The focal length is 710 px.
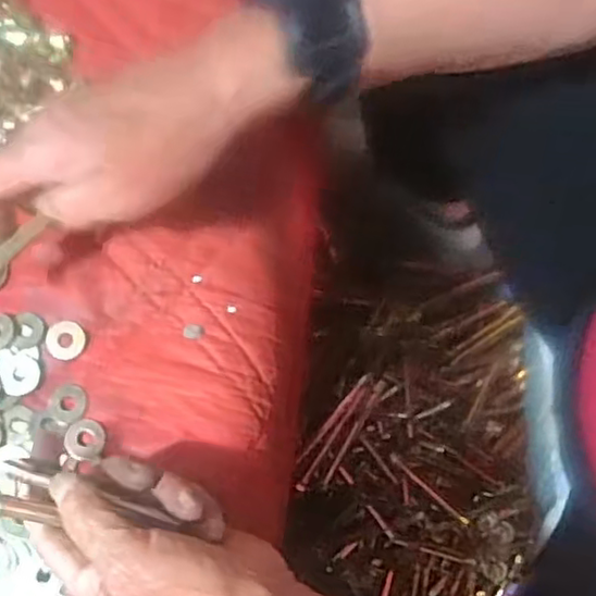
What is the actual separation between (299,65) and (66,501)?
0.212 metres

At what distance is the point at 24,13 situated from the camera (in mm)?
451

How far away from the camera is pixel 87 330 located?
390mm

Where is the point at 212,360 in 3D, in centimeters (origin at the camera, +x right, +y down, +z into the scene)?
(-4.7, 3.5, 38.1)

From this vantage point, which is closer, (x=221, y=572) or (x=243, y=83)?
(x=221, y=572)

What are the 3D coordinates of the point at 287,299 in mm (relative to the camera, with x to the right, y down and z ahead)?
(-7, 2, 413)

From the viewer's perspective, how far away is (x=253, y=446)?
0.379 m

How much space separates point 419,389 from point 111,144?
430 millimetres

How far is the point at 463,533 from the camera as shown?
643mm

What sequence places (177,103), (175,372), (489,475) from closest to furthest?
(177,103) → (175,372) → (489,475)

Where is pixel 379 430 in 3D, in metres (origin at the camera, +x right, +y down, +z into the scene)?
(0.070, 0.117, 0.619)

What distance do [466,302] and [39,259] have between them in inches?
19.92

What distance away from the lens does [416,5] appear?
336mm

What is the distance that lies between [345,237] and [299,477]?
288 millimetres

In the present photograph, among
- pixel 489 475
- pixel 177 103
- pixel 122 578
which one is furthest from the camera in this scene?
pixel 489 475

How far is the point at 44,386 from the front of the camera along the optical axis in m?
0.379

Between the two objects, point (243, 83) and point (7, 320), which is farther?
point (7, 320)

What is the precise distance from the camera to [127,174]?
31.0 cm

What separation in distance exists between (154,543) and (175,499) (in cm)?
3.3

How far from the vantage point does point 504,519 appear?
65.9cm

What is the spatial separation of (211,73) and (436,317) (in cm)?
50.5

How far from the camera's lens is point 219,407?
37.4cm

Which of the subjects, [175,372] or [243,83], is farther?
[175,372]
